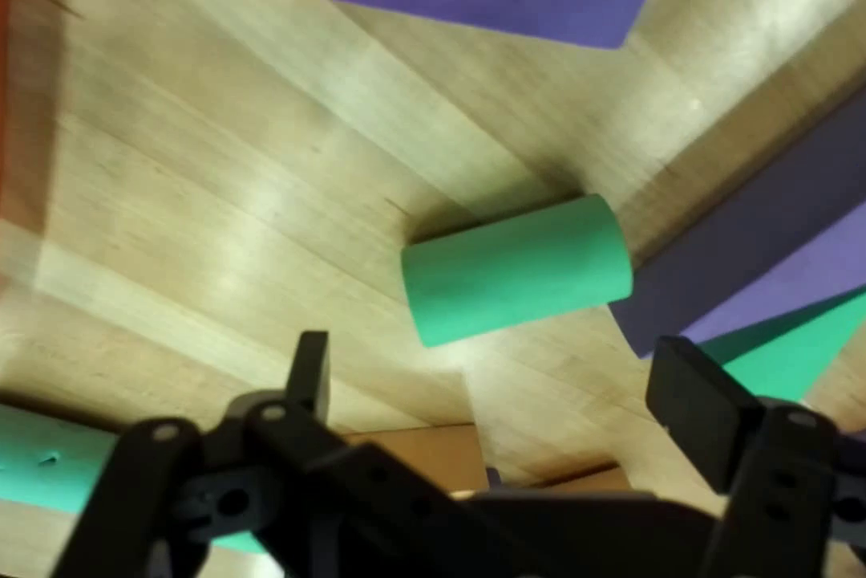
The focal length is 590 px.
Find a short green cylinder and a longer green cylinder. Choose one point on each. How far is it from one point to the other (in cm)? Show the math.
Short green cylinder: pixel (516, 269), depth ≈ 19.7 cm
Longer green cylinder: pixel (30, 453), depth ≈ 25.6 cm
Difference across the image ≈ 21.3 cm
Depth difference = 25.6 - 19.7 = 5.9 cm
Total distance = √(difference across the image² + depth difference²) = √(21.3² + 5.9²) = 22.1 cm
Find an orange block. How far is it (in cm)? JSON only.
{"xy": [423, 453], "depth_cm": 29.7}
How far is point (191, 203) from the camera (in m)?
0.210
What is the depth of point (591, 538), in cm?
8.6
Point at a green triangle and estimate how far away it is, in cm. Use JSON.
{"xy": [808, 344], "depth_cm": 22.3}
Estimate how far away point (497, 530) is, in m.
0.076
